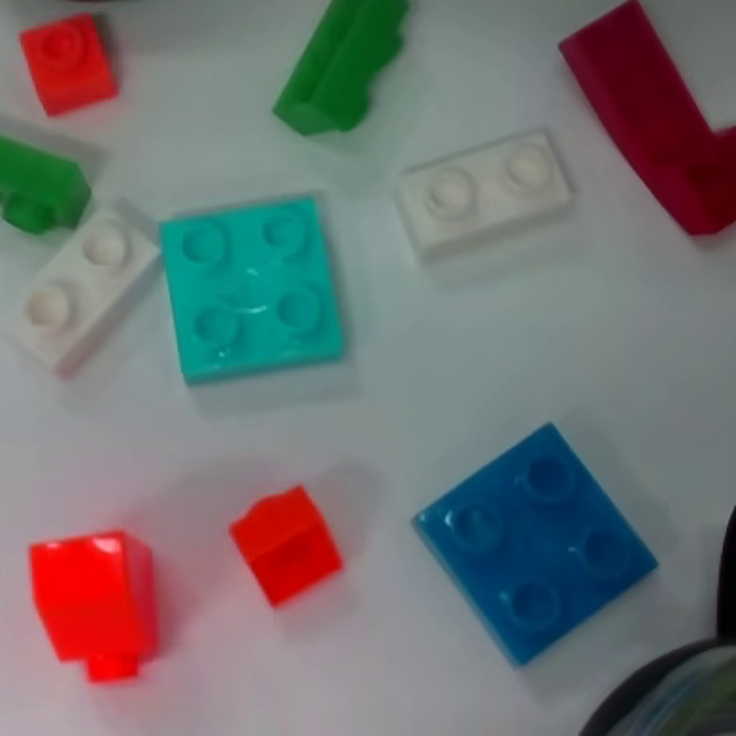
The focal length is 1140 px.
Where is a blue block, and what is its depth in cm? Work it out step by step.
Position in the image: (527, 536)
Endpoints: (481, 470), (588, 616)
Size in the image = √((588 - 481)² + (616 - 470)²) = 181 px
Physical size ≈ 3.1 cm
Depth = focal length · physical size / size in the image = 1140 · 3.1 / 181 = 19.5 cm
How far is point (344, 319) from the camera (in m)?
0.23
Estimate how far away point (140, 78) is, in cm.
24.5
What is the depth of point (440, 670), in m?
0.21
